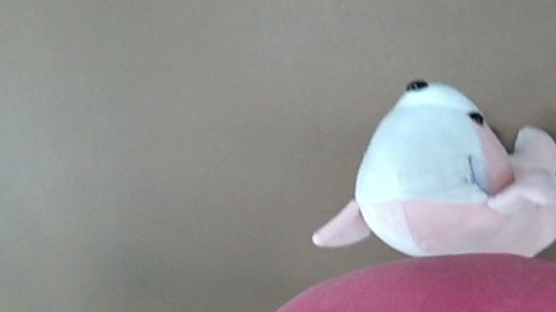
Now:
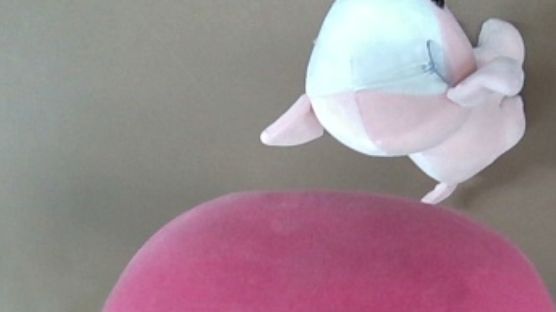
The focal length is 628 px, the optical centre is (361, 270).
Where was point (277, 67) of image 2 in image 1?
[325, 167]
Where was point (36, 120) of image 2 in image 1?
[98, 212]
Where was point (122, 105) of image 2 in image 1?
[179, 200]
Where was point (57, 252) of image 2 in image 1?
out of view
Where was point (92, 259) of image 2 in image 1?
out of view
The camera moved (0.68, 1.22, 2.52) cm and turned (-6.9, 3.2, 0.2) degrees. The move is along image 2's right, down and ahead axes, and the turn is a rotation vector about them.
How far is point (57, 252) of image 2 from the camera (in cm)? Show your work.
Match in image 1: out of view, so can't triangulate
Estimated depth ≈ 86.6 cm
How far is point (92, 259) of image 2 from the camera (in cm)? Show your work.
Match in image 1: out of view, so can't triangulate
Estimated depth ≈ 82.8 cm
